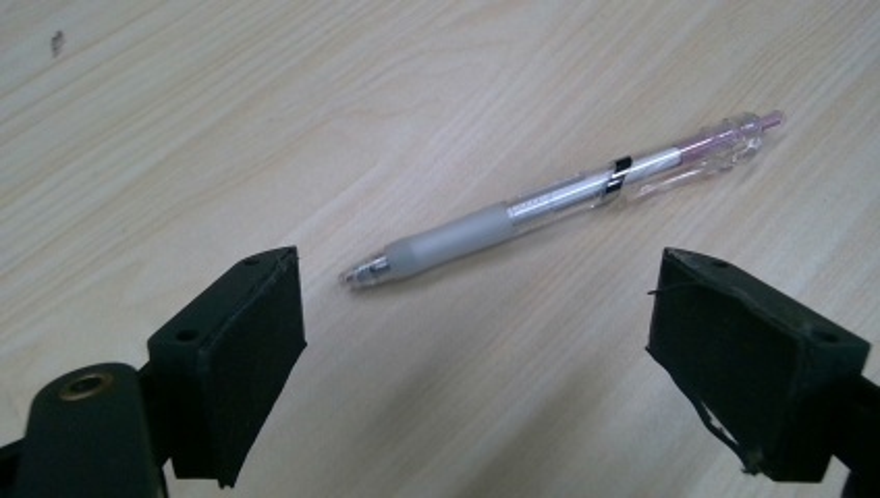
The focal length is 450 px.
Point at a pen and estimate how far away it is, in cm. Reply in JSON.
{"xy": [642, 175], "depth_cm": 14.1}
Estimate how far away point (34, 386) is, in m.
0.143
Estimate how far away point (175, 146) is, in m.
0.173
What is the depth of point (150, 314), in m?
0.148
